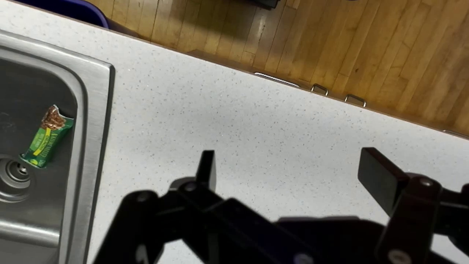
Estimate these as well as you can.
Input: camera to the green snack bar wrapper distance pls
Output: 51.7 cm
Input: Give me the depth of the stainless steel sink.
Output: 58.9 cm
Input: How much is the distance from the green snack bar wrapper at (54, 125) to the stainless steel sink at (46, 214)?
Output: 21.7 cm
